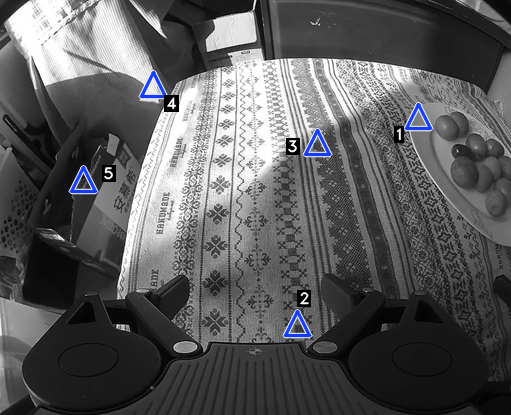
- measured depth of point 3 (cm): 22
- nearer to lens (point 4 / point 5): point 5
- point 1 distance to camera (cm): 21
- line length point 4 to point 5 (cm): 22
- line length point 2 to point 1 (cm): 26
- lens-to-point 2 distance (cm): 15
